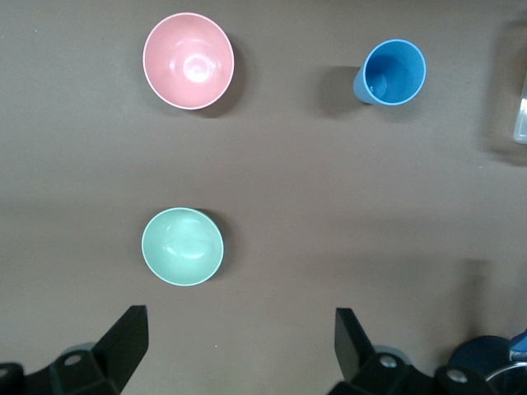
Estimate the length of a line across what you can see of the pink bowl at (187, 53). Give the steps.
Physical span: about 13.5 cm
Edges: (143, 60), (233, 60)
Span in pixels = 233 - 143 = 90 px
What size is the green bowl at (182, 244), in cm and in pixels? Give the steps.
Physical span: about 13.5 cm
Edges: (142, 246), (223, 246)
Span in pixels = 223 - 142 = 81 px
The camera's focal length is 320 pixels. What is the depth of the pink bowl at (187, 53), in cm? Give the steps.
Depth = focal length * physical span / span in pixels = 320 * 13.5 / 90 = 48.0 cm
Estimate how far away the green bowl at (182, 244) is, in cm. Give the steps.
Depth = focal length * physical span / span in pixels = 320 * 13.5 / 81 = 53.3 cm
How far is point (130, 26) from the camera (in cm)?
51.2
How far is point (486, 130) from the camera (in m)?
0.529
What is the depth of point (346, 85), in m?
0.521
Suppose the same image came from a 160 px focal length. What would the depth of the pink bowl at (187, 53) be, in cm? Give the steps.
Depth = focal length * physical span / span in pixels = 160 * 13.5 / 90 = 24.0 cm
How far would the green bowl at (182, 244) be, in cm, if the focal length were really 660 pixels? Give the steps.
Depth = focal length * physical span / span in pixels = 660 * 13.5 / 81 = 110.0 cm
